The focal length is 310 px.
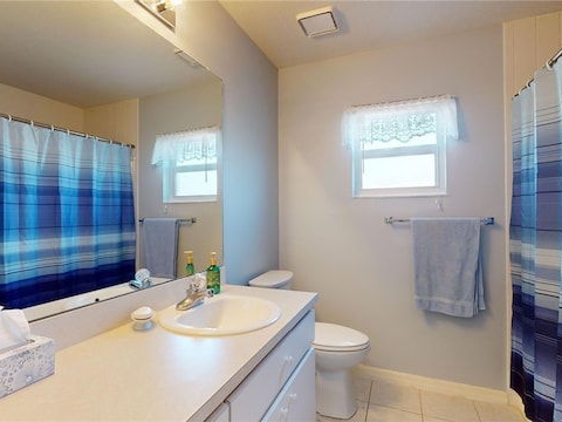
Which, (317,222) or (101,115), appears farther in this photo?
(317,222)

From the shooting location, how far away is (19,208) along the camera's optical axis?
2.64 ft

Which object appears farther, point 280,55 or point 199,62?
point 280,55

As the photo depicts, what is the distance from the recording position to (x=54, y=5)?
911mm

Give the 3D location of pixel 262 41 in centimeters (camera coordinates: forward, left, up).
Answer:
(207, 12, 112)

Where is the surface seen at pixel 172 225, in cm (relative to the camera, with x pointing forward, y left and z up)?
(138, 49, -6)

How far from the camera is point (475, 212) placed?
2011 millimetres

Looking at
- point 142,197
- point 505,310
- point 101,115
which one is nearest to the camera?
point 101,115

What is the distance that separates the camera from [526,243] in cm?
163

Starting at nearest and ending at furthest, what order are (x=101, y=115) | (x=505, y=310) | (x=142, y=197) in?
(x=101, y=115), (x=142, y=197), (x=505, y=310)

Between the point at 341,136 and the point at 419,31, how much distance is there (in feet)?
2.56

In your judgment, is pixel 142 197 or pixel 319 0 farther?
pixel 319 0

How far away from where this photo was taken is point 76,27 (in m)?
0.99

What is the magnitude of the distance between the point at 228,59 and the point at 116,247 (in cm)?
124

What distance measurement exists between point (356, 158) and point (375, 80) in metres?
0.55

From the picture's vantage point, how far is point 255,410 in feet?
2.83

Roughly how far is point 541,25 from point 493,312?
5.59 ft

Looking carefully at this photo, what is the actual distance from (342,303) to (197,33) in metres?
1.91

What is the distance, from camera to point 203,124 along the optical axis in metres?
1.57

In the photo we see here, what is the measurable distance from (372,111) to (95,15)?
1699 millimetres

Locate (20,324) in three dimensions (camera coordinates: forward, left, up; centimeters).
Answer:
(70, 61, -26)

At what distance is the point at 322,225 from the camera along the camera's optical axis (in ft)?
7.68

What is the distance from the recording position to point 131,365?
777 millimetres
